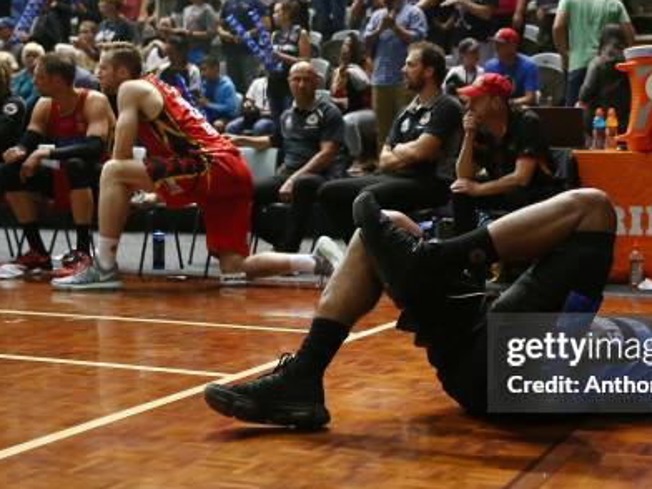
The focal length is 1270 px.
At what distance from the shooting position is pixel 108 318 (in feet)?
22.9

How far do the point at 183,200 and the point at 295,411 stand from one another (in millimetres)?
4435

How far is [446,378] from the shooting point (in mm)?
4287

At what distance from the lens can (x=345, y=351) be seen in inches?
229

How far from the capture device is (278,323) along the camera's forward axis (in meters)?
6.68

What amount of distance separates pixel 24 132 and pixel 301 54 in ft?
13.0

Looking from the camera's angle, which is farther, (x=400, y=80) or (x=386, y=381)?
(x=400, y=80)

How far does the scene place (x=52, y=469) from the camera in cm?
371

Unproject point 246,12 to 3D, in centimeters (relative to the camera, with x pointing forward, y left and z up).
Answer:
(1348, 83, 245)

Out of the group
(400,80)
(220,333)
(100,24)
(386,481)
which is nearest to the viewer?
(386,481)

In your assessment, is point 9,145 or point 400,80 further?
point 400,80

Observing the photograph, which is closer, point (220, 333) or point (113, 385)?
point (113, 385)

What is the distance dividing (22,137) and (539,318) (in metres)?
5.99

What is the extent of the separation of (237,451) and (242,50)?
33.8 feet

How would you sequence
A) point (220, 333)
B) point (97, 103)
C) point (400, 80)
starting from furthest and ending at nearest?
point (400, 80), point (97, 103), point (220, 333)

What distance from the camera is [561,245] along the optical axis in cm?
417

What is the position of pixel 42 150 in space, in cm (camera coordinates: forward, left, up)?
(898, 197, 66)

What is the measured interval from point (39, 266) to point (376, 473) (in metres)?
6.10

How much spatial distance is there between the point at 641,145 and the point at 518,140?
120cm

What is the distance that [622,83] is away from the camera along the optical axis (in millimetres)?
10680

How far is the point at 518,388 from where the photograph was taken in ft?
13.8

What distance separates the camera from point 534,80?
1048 cm

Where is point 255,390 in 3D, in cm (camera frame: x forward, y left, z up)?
(416, 23, -47)
